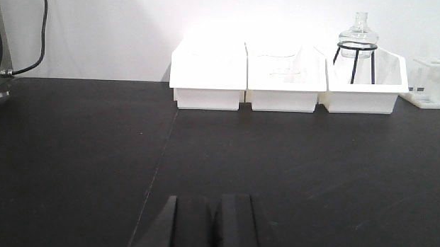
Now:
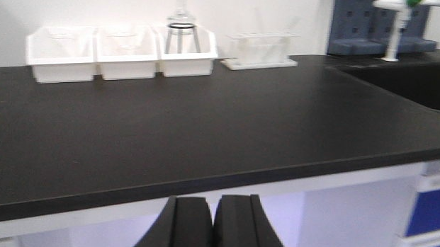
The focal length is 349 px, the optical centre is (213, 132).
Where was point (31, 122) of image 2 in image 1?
[175, 174]
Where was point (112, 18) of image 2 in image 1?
[263, 31]
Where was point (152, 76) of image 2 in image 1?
[312, 110]
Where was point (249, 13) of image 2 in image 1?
out of view
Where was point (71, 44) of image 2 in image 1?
[219, 65]
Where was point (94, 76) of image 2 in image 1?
[240, 104]
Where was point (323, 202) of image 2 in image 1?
out of view
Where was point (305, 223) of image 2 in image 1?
out of view
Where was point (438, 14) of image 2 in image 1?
out of view
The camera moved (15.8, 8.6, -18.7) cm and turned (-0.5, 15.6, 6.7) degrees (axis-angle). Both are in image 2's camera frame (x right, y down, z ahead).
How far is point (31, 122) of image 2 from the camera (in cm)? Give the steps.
Same point in image 1: (175, 174)
Lens distortion: small
With the camera's turn undone = (175, 174) rotated by (0.5, -15.6, -6.7) degrees = (79, 184)
Shift in y = 184 - 122 = 62 px
Pixels from centre = 184 - 132 = 52 px
Depth = (focal length * move down - pixels from centre * move ahead) / shift = (349 * 8.6 - 52 * (-18.7)) / 62 = (3001.4 - (-972.4)) / 62 = 3973.8 / 62 = 64.1 cm
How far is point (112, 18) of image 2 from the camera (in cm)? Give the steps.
Same point in image 1: (263, 31)
Lens distortion: small
With the camera's turn undone = (263, 31) rotated by (0.5, -15.6, -6.7) degrees = (155, 28)
Shift in x = 155 - 112 = 43 px
Pixels from centre = 155 - 213 = -58 px
Depth = (focal length * move right - pixels from centre * move ahead) / shift = (349 * 15.8 - (-58) * (-18.7)) / 43 = (5514.2 - 1084.6) / 43 = 4429.6 / 43 = 103.0 cm
